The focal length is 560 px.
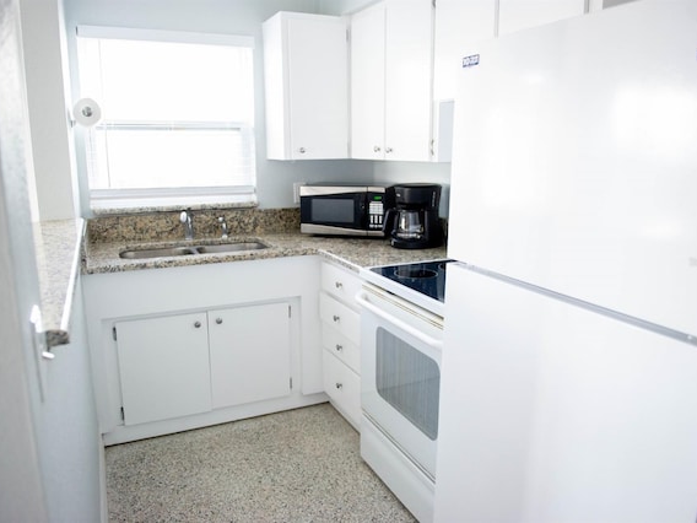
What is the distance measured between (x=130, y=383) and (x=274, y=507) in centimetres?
92

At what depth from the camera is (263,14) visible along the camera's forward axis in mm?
3169

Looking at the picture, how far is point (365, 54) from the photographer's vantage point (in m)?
2.91

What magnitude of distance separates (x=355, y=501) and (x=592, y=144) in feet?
5.61

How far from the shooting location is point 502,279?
4.65 ft

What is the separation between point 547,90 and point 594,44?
135 millimetres

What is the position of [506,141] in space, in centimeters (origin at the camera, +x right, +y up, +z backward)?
(37, 28, -133)

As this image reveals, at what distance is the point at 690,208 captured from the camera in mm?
948

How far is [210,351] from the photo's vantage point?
2737 millimetres

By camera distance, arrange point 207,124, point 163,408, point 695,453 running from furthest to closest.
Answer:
point 207,124 > point 163,408 > point 695,453

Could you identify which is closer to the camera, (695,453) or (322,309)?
(695,453)

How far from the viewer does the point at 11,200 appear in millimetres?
701

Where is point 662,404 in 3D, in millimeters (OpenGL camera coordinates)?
(568, -259, -1026)

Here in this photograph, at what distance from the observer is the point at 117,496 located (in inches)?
89.6

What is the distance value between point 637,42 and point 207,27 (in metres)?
2.59

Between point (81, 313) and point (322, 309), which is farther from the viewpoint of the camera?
point (322, 309)

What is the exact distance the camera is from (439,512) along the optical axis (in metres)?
1.80

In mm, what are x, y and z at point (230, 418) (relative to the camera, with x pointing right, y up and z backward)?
(-607, -802, -2876)

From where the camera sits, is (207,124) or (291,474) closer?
(291,474)

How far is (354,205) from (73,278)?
193cm

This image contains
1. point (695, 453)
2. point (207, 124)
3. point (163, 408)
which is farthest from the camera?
point (207, 124)

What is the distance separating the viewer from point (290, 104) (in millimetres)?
2989

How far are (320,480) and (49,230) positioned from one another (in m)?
1.46
